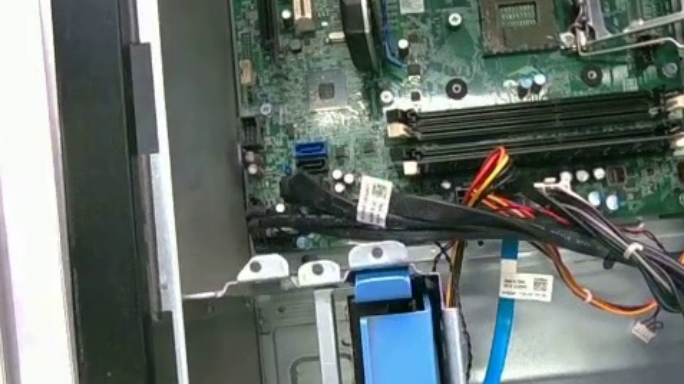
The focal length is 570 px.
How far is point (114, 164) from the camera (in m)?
0.153
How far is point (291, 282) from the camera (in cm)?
17.1
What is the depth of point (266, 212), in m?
0.278
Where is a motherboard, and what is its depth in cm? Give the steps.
Location: (413, 37)
Edges: (235, 60), (678, 60)
Apparent size = 678 - 235 = 443 px
Actual size ~ 24.4 cm
Distance from the camera = focal length * actual size / apparent size = 570 * 24.4 / 443 = 31.4 cm
